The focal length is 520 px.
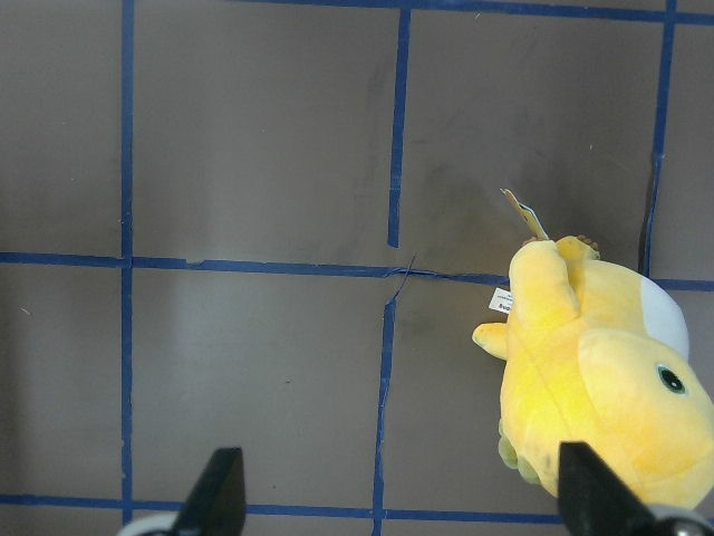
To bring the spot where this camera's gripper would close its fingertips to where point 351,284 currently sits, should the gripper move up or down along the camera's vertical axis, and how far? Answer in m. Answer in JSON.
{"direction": "up", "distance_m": 0.045}

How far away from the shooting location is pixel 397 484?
0.498 m

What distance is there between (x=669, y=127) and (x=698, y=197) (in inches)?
2.71

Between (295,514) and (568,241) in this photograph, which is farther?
(295,514)

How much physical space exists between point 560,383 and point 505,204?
206 mm

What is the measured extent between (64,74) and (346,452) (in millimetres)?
430

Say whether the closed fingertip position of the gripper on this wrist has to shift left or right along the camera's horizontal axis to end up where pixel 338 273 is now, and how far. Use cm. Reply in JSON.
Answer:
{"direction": "left", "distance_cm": 3.1}

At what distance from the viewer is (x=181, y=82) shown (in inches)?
18.06

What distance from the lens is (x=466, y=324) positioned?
1.583 feet

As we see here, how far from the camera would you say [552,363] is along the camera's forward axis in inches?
12.66

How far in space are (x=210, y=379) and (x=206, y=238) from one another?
0.132 meters

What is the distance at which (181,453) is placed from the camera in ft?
1.622

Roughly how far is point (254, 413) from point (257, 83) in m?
0.303

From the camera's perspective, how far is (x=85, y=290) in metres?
0.478

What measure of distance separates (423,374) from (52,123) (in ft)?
1.333

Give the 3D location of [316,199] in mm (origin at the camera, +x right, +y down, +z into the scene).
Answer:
(-38, -64, 470)

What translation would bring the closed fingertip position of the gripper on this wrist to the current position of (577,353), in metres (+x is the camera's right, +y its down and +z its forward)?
(0.119, -0.007, 0.151)

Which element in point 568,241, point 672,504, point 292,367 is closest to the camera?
point 672,504

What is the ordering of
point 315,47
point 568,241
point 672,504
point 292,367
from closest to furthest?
point 672,504 → point 568,241 → point 315,47 → point 292,367

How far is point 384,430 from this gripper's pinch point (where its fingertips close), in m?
0.346

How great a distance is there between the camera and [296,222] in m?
0.472

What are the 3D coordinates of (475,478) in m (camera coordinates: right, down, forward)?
(0.113, 0.201, 0.498)

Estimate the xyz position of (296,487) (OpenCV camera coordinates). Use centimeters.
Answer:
(-6.0, 20.9, 49.8)

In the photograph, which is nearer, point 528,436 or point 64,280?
point 528,436

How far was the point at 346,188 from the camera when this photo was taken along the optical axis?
1.540ft

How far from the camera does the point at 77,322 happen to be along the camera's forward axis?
0.480 metres

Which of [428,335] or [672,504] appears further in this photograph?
[428,335]
